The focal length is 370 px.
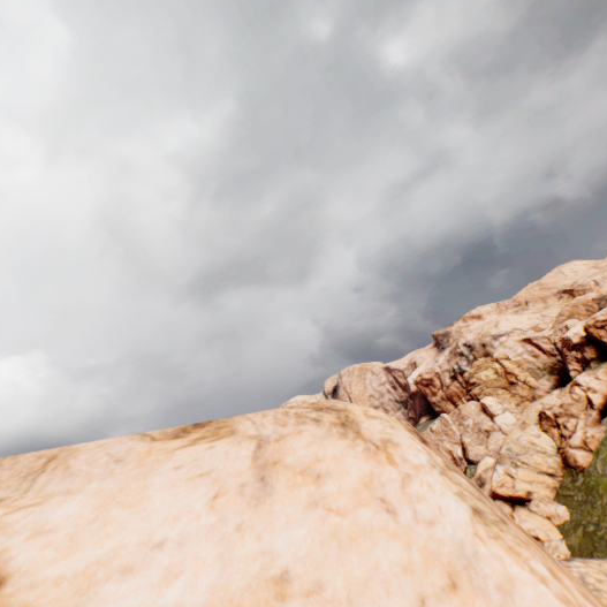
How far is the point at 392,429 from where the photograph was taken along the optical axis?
6.06 metres

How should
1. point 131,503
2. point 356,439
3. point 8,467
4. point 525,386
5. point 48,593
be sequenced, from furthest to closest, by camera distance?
point 525,386 → point 356,439 → point 8,467 → point 131,503 → point 48,593

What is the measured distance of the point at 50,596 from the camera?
2.92 metres

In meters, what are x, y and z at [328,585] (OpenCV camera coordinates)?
(0.22, 2.57, 3.35)

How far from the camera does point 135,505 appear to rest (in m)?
3.87

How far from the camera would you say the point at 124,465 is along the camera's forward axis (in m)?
4.45

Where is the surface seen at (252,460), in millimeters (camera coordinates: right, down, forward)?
(-681, 2079, 4826)

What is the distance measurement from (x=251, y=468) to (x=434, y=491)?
2.34 m

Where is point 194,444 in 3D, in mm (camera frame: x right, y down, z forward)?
(-1530, 1964, 5042)

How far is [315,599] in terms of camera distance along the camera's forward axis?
3208 mm

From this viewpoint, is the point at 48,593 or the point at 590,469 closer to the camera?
the point at 48,593

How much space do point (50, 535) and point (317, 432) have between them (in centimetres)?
345

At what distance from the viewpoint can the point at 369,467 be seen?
5.03 metres

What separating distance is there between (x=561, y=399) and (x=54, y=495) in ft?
139

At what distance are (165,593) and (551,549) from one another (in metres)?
34.3

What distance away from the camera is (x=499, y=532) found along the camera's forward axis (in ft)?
14.2

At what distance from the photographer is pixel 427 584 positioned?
351 cm

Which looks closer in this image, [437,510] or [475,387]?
[437,510]

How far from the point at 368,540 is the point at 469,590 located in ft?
3.19

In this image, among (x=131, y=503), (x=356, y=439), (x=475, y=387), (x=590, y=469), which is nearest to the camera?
(x=131, y=503)

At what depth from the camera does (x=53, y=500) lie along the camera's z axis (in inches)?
149

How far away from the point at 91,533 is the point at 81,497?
542 mm

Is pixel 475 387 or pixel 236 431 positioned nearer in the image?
pixel 236 431
